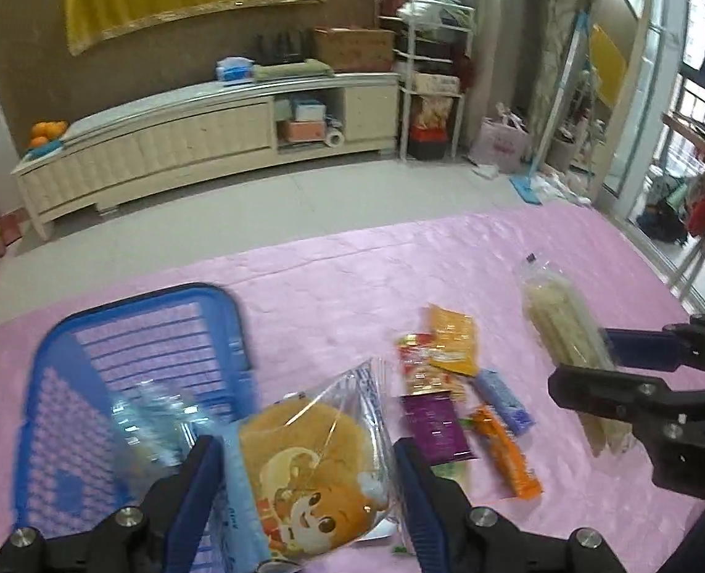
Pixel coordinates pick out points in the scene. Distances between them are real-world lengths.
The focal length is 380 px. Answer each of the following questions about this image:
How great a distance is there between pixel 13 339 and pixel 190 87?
144.1 cm

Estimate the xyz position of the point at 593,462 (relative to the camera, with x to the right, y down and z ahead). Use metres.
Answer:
(0.266, 0.171, 0.311)

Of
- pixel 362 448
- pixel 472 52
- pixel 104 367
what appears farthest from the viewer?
pixel 472 52

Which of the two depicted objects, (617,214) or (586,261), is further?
(617,214)

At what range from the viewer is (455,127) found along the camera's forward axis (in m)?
1.750

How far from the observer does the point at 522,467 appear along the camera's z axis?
0.291 meters

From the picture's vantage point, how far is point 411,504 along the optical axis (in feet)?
0.285

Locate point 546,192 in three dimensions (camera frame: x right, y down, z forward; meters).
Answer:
(0.975, -0.495, 1.688)

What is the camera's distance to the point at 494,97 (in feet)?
5.508

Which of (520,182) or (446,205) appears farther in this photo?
(520,182)

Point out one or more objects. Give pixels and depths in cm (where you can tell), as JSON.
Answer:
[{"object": "pink tablecloth", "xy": [348, 276], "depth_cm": 48.7}, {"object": "clear-wrapped round cake pack", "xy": [317, 474]}, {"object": "blue plastic basket", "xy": [101, 399], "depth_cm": 28.5}, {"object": "orange pouch", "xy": [453, 332], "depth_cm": 41.5}, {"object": "orange stick", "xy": [508, 455], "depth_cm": 29.9}, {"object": "clear packet", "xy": [156, 424]}]

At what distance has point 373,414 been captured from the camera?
0.123m

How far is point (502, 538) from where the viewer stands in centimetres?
6.1

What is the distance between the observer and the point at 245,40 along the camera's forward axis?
4.794 ft

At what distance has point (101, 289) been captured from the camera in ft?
1.483

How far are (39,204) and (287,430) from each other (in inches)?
68.22

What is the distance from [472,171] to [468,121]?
0.274 metres
